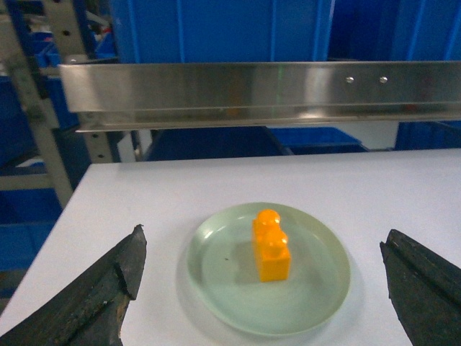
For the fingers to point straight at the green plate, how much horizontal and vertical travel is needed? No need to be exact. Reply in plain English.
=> Approximately 1 centimetre to the left and 18 centimetres down.
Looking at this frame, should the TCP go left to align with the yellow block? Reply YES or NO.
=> NO
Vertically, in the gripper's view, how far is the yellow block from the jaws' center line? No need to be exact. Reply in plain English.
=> Around 14 centimetres down, I think.
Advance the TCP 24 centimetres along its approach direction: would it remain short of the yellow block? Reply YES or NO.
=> NO
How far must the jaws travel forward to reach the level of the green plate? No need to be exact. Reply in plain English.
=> 14 centimetres from the fingertips.
